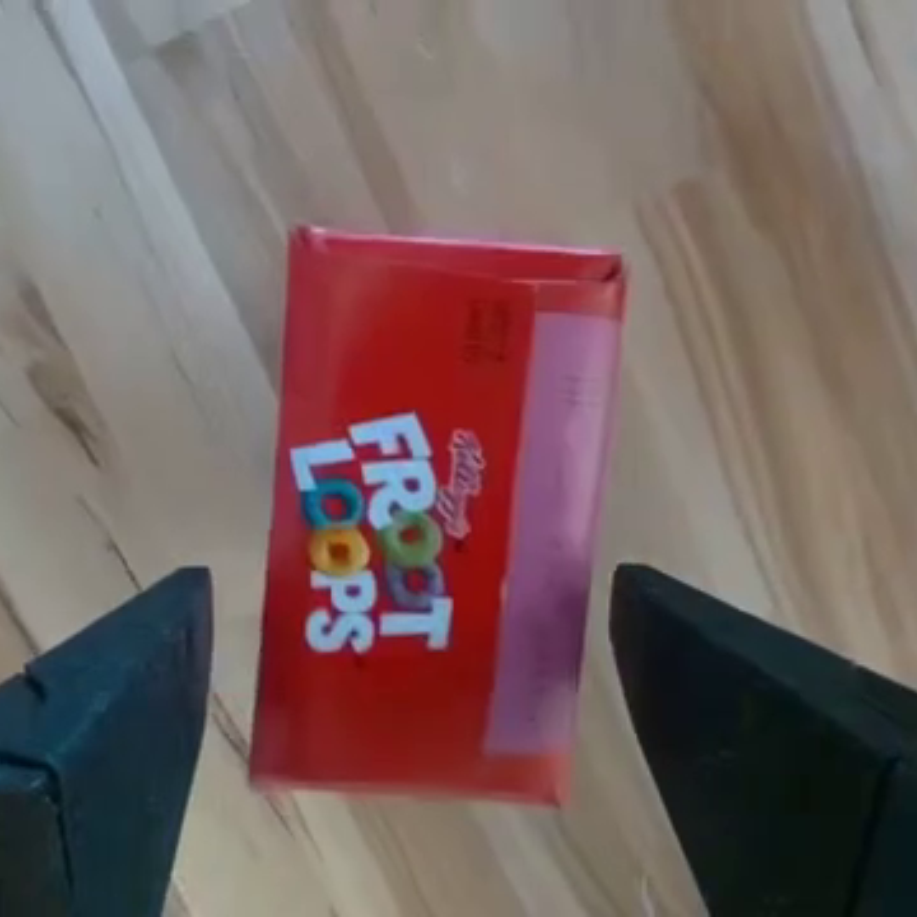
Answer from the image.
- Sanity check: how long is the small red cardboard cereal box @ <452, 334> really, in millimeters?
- 71 mm
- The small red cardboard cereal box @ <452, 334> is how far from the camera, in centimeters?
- 10.6 cm
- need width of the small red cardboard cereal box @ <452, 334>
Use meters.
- 0.042 m
